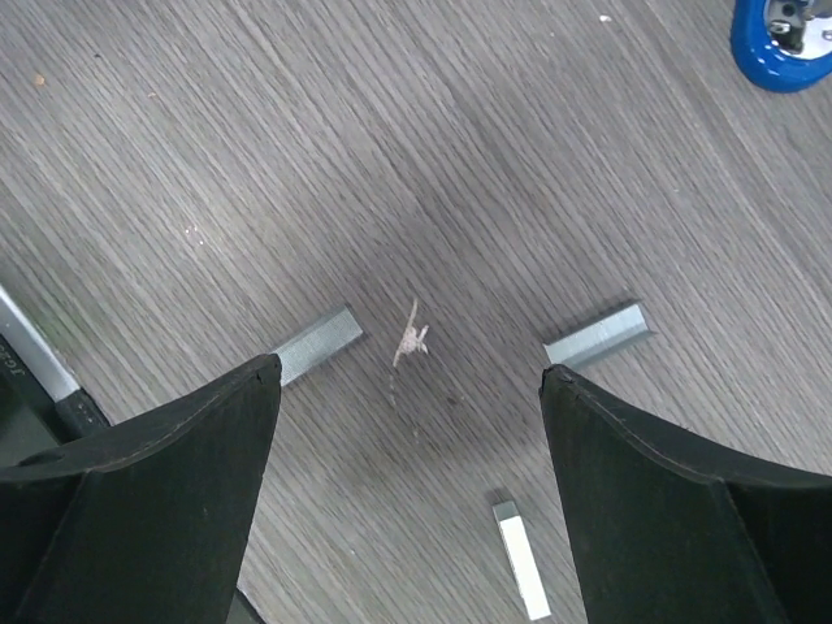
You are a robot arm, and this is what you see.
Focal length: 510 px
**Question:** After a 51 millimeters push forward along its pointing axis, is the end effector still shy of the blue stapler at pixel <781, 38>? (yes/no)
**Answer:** yes

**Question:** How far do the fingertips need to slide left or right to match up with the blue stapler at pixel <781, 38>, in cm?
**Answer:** right 11.8 centimeters

